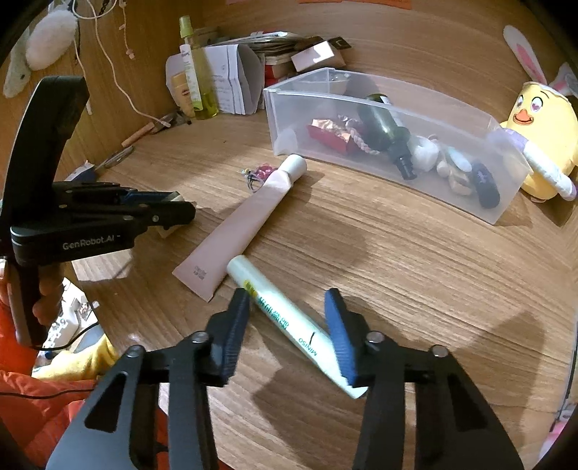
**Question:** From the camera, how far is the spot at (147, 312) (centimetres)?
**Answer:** Approx. 13.2 centimeters.

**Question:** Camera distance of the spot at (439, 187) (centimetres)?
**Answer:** Approx. 16.4 centimeters.

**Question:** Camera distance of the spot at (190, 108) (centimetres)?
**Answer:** Approx. 35.8 centimeters.

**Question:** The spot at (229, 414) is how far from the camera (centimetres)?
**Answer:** Approx. 9.2 centimeters.

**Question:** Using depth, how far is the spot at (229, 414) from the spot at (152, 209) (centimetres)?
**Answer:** Approx. 14.3 centimeters.

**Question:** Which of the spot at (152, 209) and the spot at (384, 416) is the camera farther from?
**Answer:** The spot at (152, 209).

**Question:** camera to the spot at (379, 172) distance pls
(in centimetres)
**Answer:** Approx. 19.5 centimeters.

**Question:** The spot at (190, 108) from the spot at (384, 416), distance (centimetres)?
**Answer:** Approx. 49.1 centimeters.

